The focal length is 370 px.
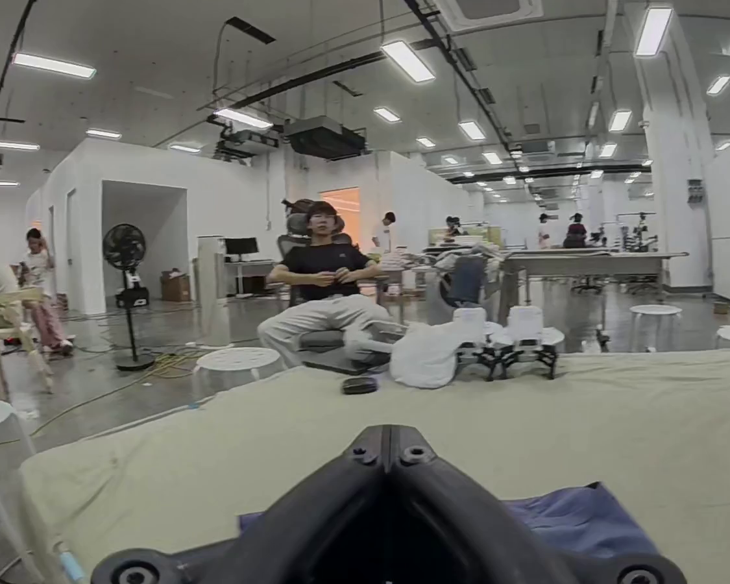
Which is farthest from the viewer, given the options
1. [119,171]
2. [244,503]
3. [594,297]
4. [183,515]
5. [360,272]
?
[119,171]

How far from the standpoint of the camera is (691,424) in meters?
0.460

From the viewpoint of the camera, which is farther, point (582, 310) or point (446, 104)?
point (446, 104)

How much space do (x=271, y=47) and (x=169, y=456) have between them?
7564 mm

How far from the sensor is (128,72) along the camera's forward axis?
5.914 metres

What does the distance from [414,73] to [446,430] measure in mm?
5133

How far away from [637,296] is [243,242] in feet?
24.246

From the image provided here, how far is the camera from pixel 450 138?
7.497 metres

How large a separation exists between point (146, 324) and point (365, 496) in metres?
5.636

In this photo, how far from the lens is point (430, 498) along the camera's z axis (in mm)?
76

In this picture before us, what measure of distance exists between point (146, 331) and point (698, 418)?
16.971ft

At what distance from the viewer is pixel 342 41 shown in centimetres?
570.6

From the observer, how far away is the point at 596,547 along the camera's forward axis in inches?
11.07

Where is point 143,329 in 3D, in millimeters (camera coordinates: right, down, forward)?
(-2976, 545, 4388)

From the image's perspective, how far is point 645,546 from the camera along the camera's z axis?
255 millimetres

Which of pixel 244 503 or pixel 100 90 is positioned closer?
pixel 244 503

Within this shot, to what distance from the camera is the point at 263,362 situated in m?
1.277

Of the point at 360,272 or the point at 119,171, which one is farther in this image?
the point at 119,171

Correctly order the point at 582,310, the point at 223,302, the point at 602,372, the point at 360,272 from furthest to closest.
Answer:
the point at 582,310
the point at 223,302
the point at 360,272
the point at 602,372

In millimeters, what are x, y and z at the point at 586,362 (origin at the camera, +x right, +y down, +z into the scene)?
(621, 209, 906)

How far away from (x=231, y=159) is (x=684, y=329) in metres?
8.437

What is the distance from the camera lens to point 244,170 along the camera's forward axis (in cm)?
776.2

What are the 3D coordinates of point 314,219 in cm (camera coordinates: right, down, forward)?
(-31.6, -44.8, 222.7)
